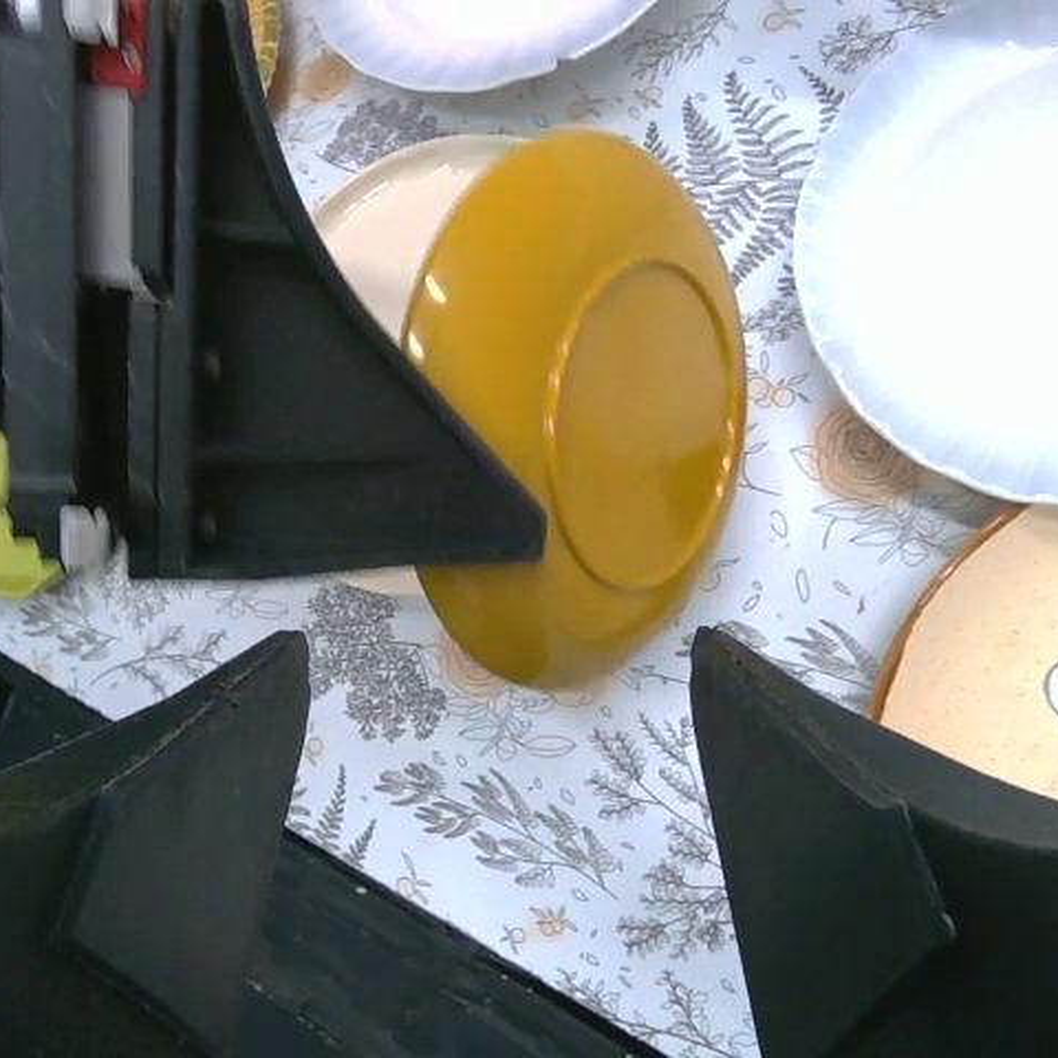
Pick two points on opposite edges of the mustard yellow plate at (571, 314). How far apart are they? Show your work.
Real size ~ 13.6 cm
Opposite edges: (555, 136), (599, 672)
Size in pixels = sqrt((599 - 555)**2 + (672 - 136)**2) = 538 px
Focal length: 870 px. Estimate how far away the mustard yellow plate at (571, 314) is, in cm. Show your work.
Depth = focal length * real size / size in pixels = 870 * 13.6 / 538 = 22.0 cm
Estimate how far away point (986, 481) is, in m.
0.267
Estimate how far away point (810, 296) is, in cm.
29.7
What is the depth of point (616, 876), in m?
0.328
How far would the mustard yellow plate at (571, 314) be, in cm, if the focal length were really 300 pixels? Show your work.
Depth = focal length * real size / size in pixels = 300 * 13.6 / 538 = 7.6 cm
